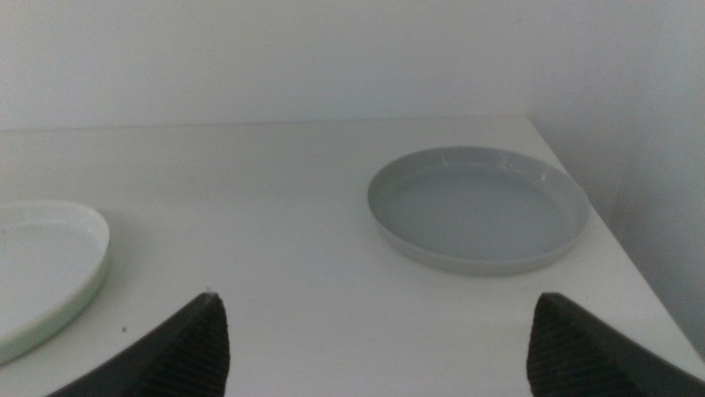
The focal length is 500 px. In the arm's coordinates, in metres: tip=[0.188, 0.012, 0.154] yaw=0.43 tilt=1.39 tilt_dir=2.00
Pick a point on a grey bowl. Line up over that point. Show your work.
Grey bowl: at (475, 207)
Where the gripper would land: below the picture
Gap right in the picture: about 0.099 m
Gap up in the picture: about 0.289 m
Picture right, in the arm's axes = (cos(yaw), sin(yaw)) = (cos(0.43), sin(0.43)) = (0.909, 0.417)
Picture up, in the arm's axes = (-sin(yaw), cos(yaw)) = (-0.417, 0.909)
Move = gap right * picture right + gap up * picture up = 0.099 * (0.909, 0.417) + 0.289 * (-0.417, 0.909) = (-0.031, 0.304) m
New position = tip + move = (0.188, 0.012) + (-0.031, 0.304) = (0.157, 0.316) m
Distance to move = sqrt((-0.031)^2 + 0.304^2) = 0.306 m
Lined up before the move (within 0.02 m)? 0.306 >= 0.02, so no
